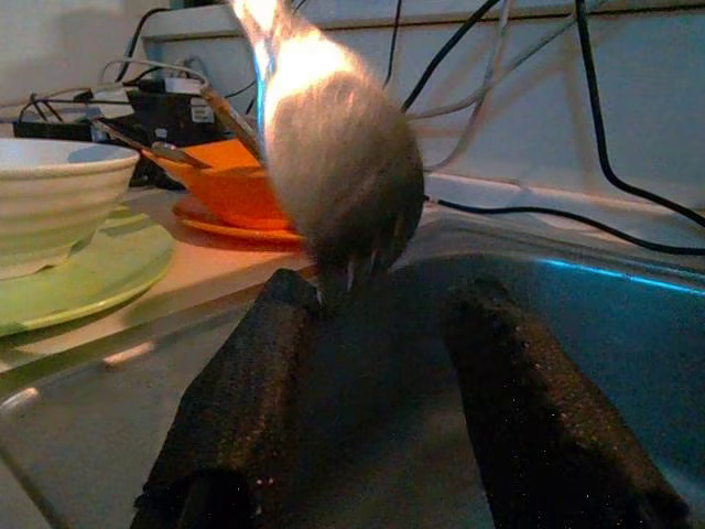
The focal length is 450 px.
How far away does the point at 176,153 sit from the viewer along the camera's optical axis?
12.77 inches

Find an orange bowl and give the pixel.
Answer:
[226,182]

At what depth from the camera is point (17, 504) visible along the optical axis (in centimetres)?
12.0

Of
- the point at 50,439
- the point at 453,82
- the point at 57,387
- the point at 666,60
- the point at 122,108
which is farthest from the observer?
the point at 122,108

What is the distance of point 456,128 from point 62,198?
1.280 ft

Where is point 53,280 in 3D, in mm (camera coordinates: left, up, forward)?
(165, -10, 242)

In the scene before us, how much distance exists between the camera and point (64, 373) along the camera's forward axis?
173mm

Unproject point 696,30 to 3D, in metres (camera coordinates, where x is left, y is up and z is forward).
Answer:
(-0.271, 0.183, 0.349)

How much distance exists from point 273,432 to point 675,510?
5.0 centimetres

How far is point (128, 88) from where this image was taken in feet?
2.146

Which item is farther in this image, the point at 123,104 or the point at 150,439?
the point at 123,104

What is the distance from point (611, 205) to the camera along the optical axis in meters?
0.417

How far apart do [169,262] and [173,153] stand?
0.334ft

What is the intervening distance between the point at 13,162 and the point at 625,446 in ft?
1.242

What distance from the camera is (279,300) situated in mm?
83

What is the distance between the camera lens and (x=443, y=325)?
0.097m

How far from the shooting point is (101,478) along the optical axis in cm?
13.0

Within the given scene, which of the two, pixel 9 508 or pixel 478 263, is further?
pixel 478 263
